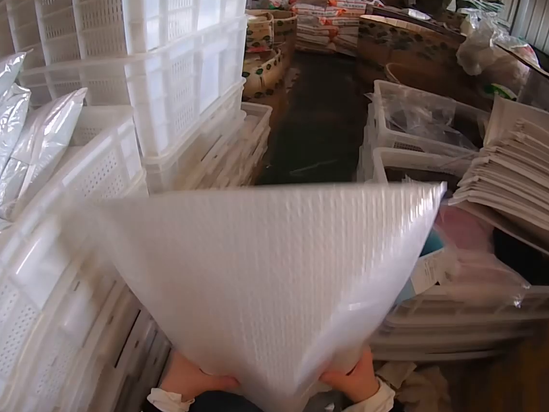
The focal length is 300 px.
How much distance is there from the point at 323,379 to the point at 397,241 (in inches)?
8.14

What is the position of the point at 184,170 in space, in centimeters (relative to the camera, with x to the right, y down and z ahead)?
(-16.6, -6.8, 53.1)

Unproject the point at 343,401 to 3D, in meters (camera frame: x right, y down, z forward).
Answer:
(0.099, 0.288, 0.364)

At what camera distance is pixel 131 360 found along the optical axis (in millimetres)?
409

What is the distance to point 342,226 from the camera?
0.207m

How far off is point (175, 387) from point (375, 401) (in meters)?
0.267

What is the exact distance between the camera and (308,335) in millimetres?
219

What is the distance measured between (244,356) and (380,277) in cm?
13.7

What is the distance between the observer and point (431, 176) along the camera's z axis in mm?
661

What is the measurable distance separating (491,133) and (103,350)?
41.64 inches

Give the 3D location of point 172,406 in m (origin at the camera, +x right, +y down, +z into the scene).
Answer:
(-0.138, 0.252, 0.303)

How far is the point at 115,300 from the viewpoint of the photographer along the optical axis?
0.366m

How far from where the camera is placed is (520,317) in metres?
0.405

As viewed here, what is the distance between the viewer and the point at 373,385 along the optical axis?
0.341 meters

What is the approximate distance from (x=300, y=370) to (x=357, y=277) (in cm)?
10.3

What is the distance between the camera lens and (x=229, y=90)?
0.657 meters

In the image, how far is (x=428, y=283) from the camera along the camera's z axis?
0.382 meters

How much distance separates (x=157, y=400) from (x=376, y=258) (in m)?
0.332
